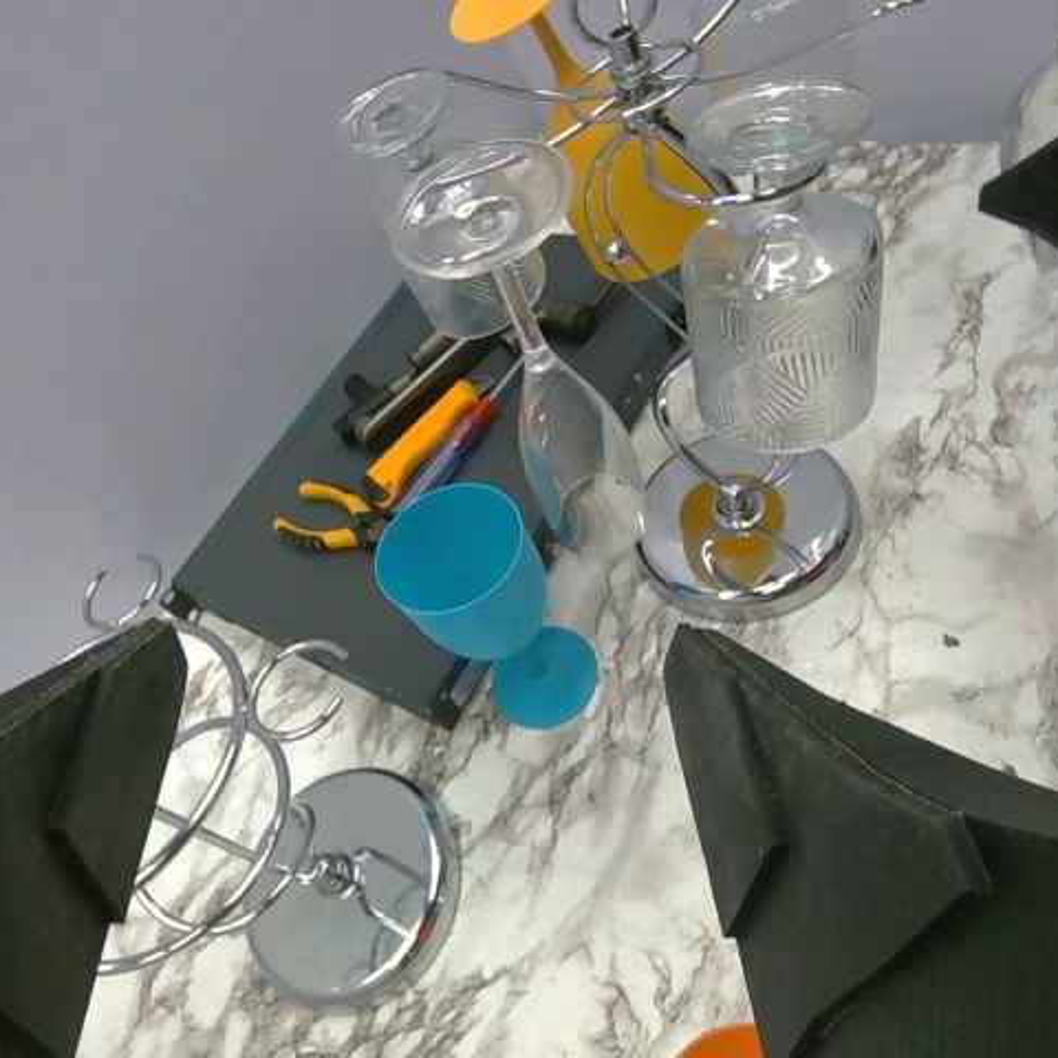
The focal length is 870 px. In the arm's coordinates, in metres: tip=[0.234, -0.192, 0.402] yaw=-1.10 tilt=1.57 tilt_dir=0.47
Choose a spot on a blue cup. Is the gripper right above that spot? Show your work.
Blue cup: at (461, 571)
Where the gripper would land: (749, 1039)
Gap right in the image: about -0.101 m
Gap up in the image: about 0.233 m
Image right, in the arm's axes = (cos(yaw), sin(yaw)) = (cos(-1.10), sin(-1.10)) = (0.454, -0.891)
Image up, in the arm's axes = (-sin(yaw), cos(yaw)) = (0.891, 0.454)
Move = gap right * image right + gap up * image up = -0.101 * (0.454, -0.891) + 0.233 * (0.891, 0.454) = (0.162, 0.196) m
New position = tip + move = (0.234, -0.192) + (0.162, 0.196) = (0.396, 0.004) m
Length of the move = sqrt(0.162^2 + 0.196^2) = 0.254 m
Lined up (within 0.02 m)? 0.254 >= 0.02, so no
